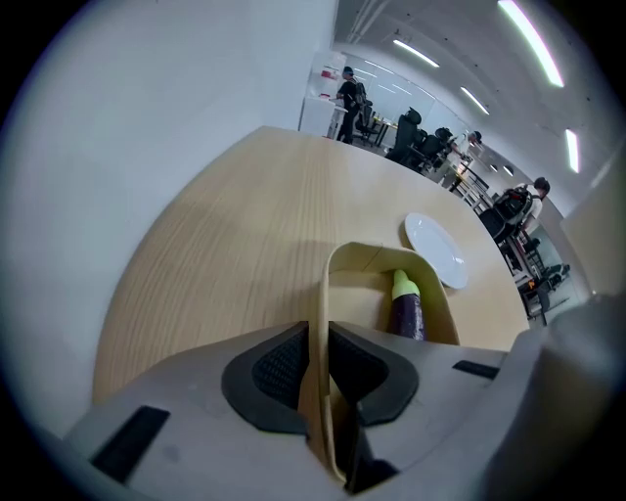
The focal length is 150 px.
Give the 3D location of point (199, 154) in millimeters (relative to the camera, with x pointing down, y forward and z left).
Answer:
(-150, 170, 180)

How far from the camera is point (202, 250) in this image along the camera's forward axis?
0.398ft

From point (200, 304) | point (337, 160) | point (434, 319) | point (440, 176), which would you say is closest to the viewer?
point (200, 304)

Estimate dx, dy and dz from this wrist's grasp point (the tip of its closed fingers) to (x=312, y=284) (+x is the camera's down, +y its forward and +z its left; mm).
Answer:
(-23, 22, 10)

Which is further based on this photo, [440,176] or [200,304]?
[440,176]

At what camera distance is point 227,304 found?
103 millimetres

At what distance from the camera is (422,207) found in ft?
0.965

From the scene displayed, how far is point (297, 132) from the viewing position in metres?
0.394

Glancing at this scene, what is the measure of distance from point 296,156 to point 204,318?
0.314 metres

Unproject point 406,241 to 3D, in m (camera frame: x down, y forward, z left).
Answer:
(-0.014, 0.204, -0.138)

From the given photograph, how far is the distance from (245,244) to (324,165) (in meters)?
0.233

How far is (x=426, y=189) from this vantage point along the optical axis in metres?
0.399

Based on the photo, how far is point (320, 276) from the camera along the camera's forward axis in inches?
5.41

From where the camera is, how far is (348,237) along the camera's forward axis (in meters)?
0.177

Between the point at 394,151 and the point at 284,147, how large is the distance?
179.9cm

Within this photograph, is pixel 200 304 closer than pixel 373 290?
Yes

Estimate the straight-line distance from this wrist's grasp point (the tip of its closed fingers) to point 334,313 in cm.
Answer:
2.0

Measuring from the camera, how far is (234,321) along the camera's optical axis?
9.8cm

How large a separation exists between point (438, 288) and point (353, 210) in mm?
148

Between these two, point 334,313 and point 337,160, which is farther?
point 337,160

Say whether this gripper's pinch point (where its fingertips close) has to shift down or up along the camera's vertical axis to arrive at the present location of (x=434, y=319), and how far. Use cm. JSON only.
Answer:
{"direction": "down", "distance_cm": 2.0}

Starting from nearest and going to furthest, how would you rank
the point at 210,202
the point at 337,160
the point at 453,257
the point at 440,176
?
the point at 210,202 < the point at 453,257 < the point at 337,160 < the point at 440,176

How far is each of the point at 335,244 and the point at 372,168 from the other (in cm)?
30.1

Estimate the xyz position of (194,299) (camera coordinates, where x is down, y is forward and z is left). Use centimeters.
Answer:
(4.0, 9.7, 9.8)

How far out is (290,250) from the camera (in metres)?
0.146

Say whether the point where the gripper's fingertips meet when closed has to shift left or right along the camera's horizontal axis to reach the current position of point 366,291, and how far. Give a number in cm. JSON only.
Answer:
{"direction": "right", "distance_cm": 4.2}
